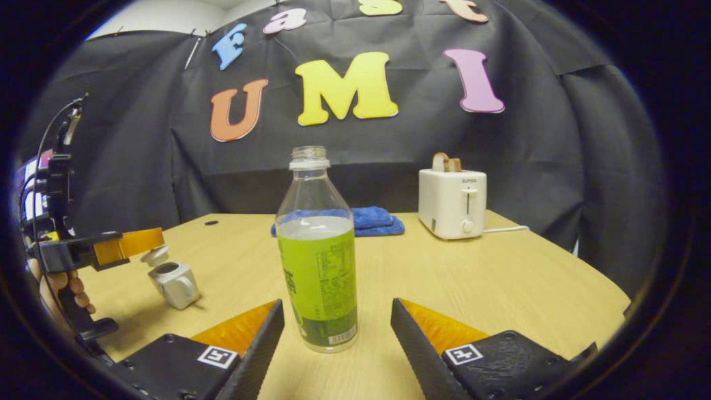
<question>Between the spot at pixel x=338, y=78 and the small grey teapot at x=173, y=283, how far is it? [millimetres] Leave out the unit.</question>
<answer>838</answer>
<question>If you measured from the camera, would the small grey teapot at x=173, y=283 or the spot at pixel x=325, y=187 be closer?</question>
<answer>spot at pixel x=325, y=187</answer>
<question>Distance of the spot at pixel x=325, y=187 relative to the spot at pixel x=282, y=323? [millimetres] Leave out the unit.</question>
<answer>120</answer>
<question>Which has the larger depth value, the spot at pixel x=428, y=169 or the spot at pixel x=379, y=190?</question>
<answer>spot at pixel x=379, y=190</answer>
